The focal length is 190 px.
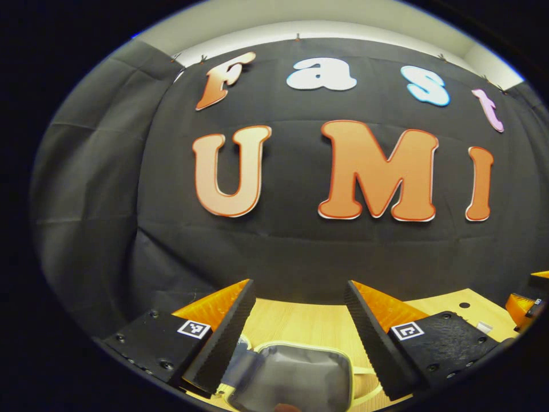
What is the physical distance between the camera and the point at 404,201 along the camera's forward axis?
0.448 meters

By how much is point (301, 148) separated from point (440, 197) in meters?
0.504

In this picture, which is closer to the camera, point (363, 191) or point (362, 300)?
point (362, 300)

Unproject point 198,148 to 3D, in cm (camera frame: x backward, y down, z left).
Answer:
(-63.2, -24.8, 30.0)

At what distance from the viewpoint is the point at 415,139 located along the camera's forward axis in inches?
16.45

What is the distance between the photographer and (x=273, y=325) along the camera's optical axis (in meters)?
0.486

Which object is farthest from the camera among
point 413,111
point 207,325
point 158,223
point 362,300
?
point 158,223

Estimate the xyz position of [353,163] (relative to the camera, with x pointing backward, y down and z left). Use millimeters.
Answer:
(-477, -140, -224)

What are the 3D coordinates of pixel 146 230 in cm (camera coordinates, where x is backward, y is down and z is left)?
(-69.7, 12.4, 60.4)

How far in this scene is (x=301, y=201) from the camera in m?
0.535

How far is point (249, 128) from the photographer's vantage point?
0.560 meters

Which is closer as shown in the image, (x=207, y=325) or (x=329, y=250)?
(x=207, y=325)

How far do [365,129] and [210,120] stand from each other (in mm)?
567

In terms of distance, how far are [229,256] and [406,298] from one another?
2.317 feet

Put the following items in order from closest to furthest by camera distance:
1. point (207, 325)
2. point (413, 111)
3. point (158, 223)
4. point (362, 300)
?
point (207, 325) → point (362, 300) → point (413, 111) → point (158, 223)

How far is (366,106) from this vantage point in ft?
1.503

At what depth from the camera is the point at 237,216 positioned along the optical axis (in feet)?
1.946

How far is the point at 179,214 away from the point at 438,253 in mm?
1004

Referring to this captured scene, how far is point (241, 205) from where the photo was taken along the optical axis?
581 millimetres

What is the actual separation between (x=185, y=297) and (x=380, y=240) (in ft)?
2.797

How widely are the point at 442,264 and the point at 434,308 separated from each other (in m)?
0.205

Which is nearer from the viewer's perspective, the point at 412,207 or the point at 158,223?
the point at 412,207

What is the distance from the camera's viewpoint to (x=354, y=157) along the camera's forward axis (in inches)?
18.68
